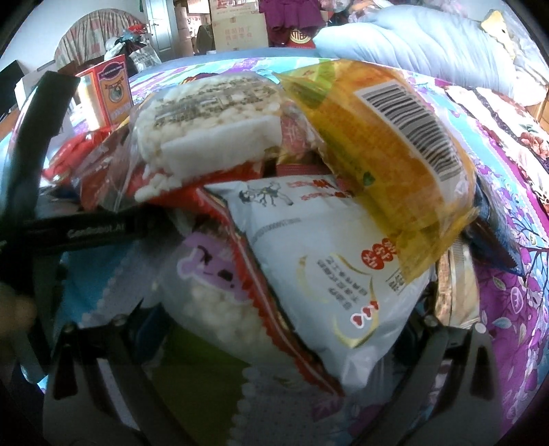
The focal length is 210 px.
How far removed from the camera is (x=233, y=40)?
3.820 feet

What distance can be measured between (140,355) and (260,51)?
1077 millimetres

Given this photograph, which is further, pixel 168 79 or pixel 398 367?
pixel 168 79

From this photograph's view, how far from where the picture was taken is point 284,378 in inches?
2.82

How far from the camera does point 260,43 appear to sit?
3.790 ft

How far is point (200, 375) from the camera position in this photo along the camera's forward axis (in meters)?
0.073

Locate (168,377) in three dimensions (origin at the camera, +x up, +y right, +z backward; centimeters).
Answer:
(-7.7, -4.9, -7.1)

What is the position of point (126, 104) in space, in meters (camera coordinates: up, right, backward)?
(0.216, -0.272, -0.286)

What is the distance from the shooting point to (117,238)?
0.299 feet

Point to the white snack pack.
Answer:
[329,274]

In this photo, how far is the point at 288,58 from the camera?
541 mm

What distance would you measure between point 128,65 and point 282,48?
150.9cm

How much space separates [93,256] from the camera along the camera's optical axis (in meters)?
0.119

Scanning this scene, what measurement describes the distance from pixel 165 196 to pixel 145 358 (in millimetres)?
74

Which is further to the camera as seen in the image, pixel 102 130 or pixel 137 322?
pixel 102 130

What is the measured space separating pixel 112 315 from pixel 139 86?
0.783m

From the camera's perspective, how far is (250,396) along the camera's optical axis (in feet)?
0.221

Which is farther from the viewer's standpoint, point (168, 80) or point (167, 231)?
point (168, 80)
